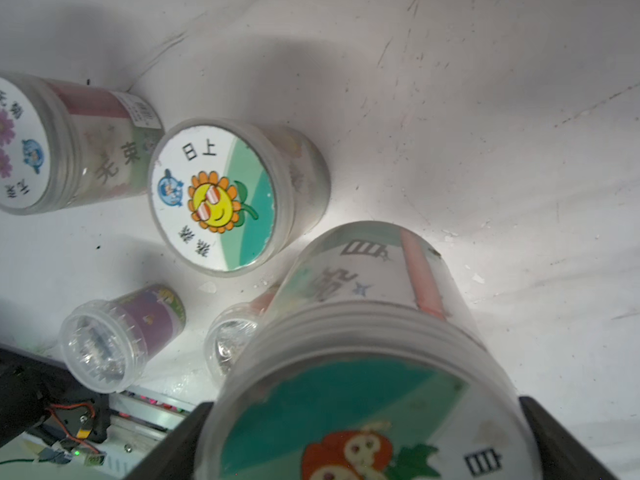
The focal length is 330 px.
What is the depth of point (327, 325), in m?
0.073
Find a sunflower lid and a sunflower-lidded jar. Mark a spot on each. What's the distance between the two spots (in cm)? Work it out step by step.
Sunflower lid: pixel (213, 205), depth ≈ 18.0 cm
Sunflower-lidded jar: pixel (239, 179), depth ≈ 17.4 cm
Gap in the image plane ≈ 2.1 cm
Depth gap = 18.0 − 17.4 = 0.6 cm
Straight-line distance = √(gap in the image plane² + depth gap²) = √(2.1² + 0.6²) = 2.2 cm
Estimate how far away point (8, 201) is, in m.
0.213
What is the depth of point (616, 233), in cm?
21.8
